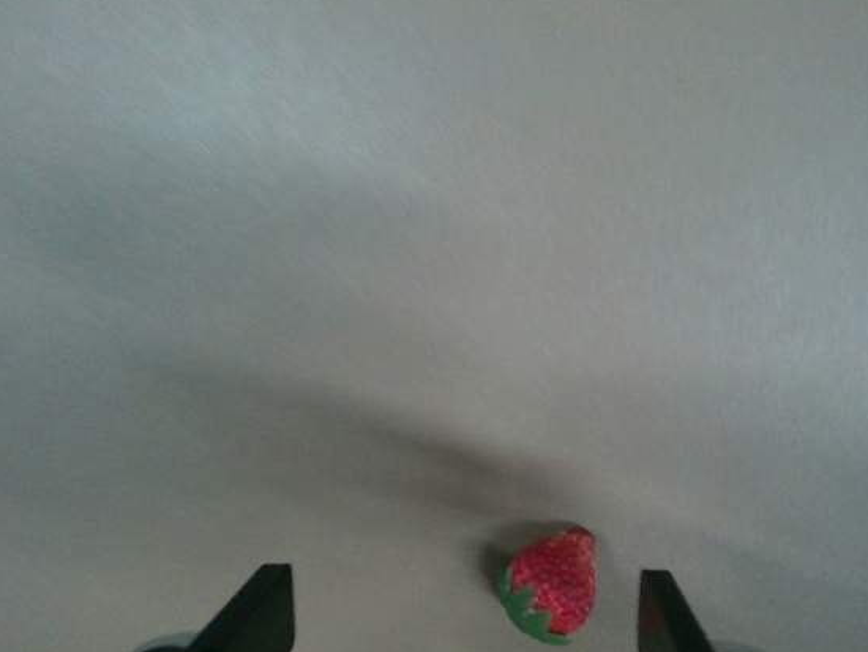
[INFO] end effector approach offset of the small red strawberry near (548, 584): 0.022 metres.
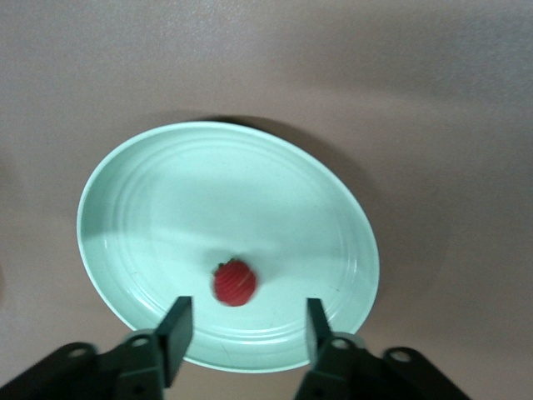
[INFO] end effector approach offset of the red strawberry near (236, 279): 0.061 metres.
